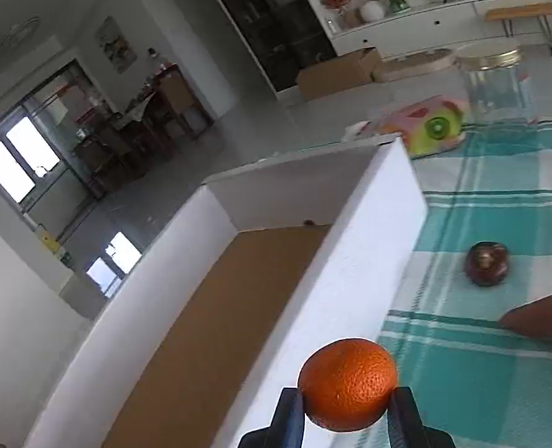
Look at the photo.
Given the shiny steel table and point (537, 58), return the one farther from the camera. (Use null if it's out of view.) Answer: null
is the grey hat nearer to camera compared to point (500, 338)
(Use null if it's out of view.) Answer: null
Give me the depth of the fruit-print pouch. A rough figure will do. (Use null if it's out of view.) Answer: ~0.5 m
